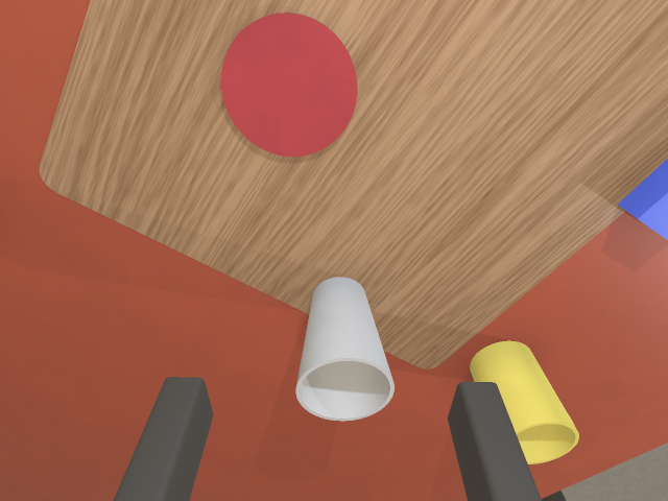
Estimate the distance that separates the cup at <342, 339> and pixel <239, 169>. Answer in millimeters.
About 144 millimeters
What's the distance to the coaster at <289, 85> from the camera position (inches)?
About 10.2 inches
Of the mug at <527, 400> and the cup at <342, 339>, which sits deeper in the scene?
The mug
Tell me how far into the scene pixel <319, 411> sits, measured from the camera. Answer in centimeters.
About 29.5 centimeters
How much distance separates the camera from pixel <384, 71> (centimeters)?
About 25.9 centimeters
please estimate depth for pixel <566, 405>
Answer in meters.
About 0.467 meters
